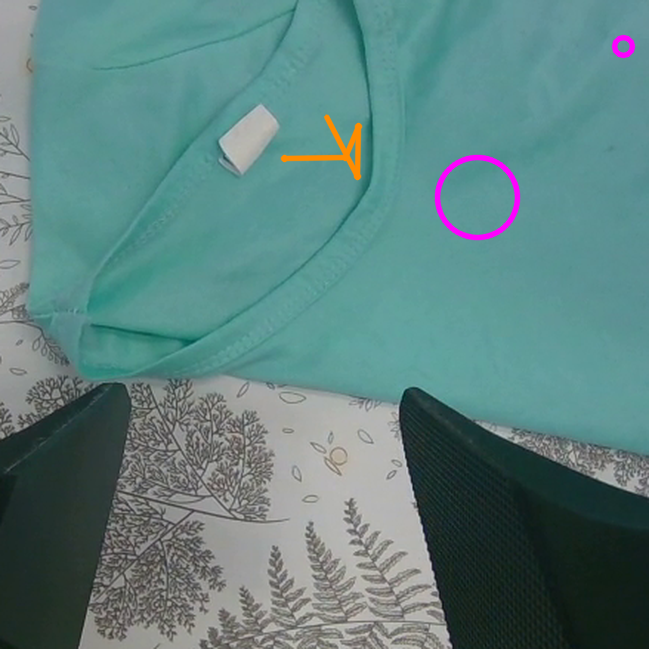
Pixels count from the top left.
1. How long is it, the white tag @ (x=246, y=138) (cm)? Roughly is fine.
Around 3 centimetres, longest side.
